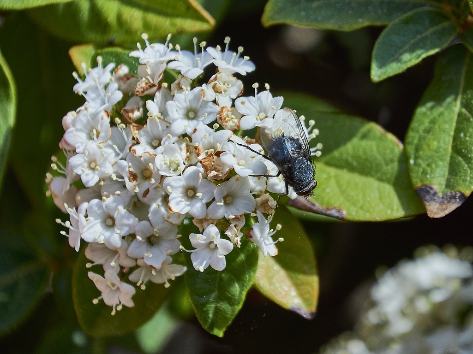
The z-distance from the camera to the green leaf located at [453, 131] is 4.8 inches.
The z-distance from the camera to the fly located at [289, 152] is 4.4 inches.
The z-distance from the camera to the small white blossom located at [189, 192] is 4.3 inches.
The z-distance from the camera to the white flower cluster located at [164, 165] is 4.3 inches.
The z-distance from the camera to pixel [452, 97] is 5.0 inches.
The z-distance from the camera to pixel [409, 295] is 6.6 inches.
